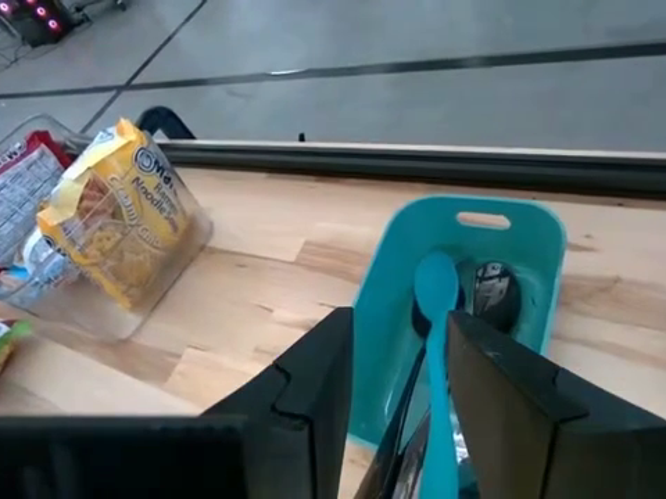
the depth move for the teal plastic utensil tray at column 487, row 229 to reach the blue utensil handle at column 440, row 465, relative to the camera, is closer
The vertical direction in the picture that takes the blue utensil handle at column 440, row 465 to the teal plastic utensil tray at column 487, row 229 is up.
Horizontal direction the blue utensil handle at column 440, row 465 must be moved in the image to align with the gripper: left.
